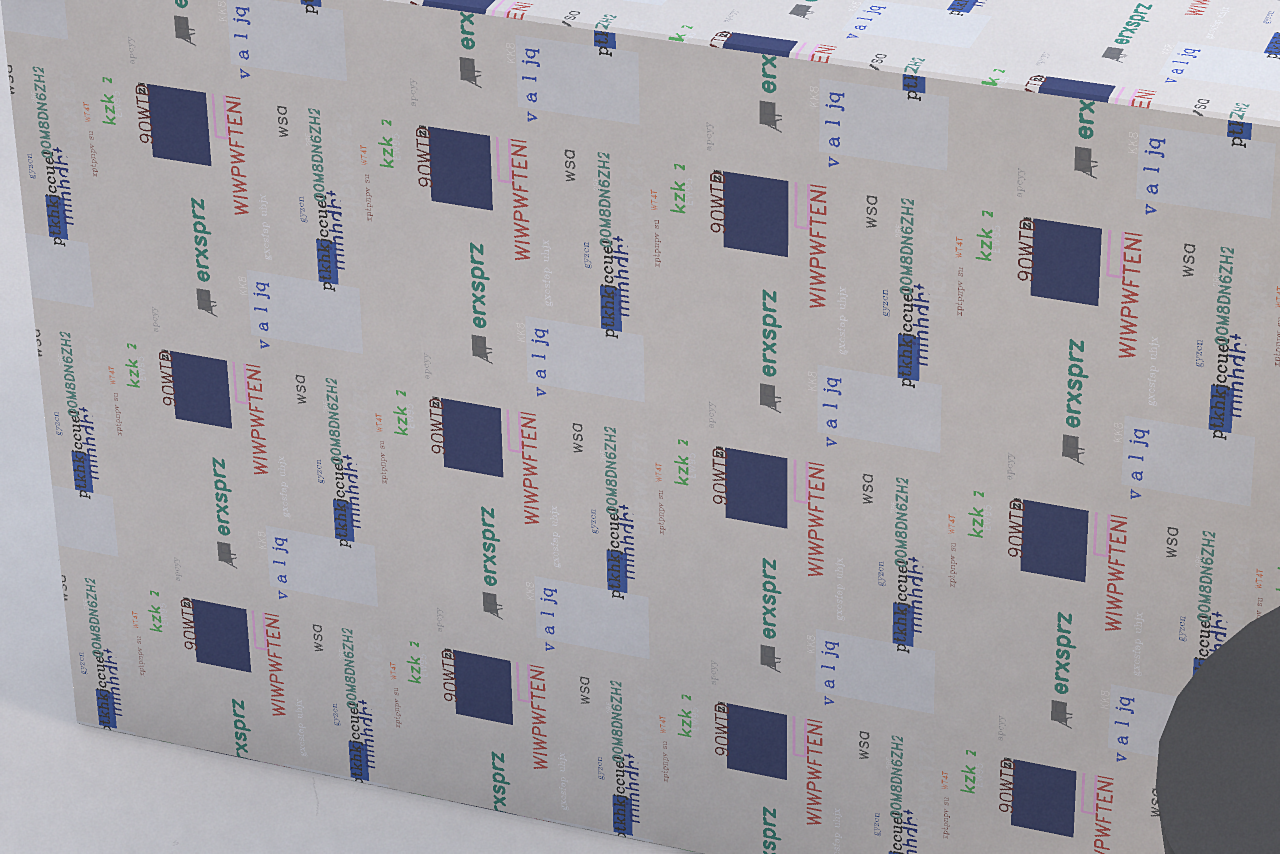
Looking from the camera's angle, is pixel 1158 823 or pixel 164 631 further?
pixel 164 631

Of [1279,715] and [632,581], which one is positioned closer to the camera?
[1279,715]

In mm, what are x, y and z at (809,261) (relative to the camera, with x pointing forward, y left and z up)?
(749, -32, 31)

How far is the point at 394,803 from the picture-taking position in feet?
2.776

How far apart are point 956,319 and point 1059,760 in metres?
0.097

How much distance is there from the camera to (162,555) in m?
0.840

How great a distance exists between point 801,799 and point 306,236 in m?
0.151

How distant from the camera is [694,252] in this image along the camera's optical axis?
75.7 centimetres

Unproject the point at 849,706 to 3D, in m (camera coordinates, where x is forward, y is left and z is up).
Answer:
(0.795, -0.042, -0.055)

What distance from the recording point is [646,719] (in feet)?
2.675

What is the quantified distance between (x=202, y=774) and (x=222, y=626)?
0.035m

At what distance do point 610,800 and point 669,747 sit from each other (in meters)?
0.021

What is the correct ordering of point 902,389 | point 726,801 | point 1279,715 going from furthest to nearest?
point 726,801, point 902,389, point 1279,715

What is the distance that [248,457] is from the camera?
819mm

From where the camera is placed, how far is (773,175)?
742 millimetres

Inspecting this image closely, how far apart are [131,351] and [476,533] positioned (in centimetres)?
8.0

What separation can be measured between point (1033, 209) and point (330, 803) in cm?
21.7

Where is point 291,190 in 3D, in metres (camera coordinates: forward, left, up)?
(0.783, 0.068, 0.046)

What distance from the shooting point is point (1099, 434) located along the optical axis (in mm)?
744

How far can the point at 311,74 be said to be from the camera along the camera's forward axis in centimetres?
76.8

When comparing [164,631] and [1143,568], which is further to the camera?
[164,631]

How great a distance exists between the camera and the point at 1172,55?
72.5 cm

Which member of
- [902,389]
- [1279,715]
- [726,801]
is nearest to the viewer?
[1279,715]
